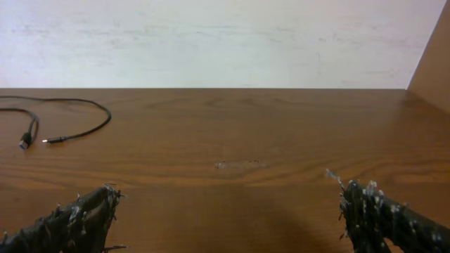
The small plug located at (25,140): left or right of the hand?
I'd say left.
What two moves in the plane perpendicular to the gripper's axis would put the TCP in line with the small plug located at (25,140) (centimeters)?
You'd move 33.6 centimeters left and 11.1 centimeters down.
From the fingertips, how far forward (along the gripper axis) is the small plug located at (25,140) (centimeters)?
26.3 centimeters more.
